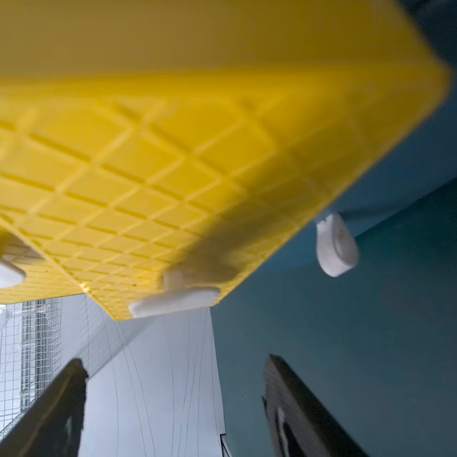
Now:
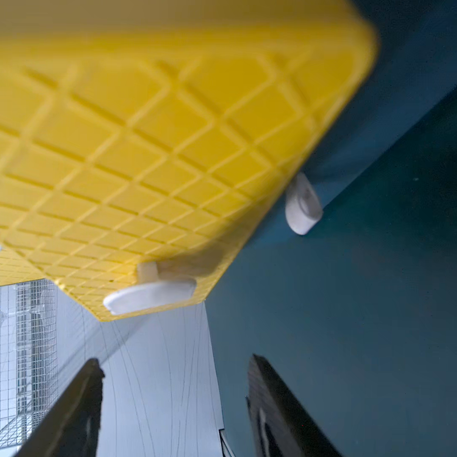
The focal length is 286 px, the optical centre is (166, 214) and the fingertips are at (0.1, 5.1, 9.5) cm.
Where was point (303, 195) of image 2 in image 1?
[335, 237]
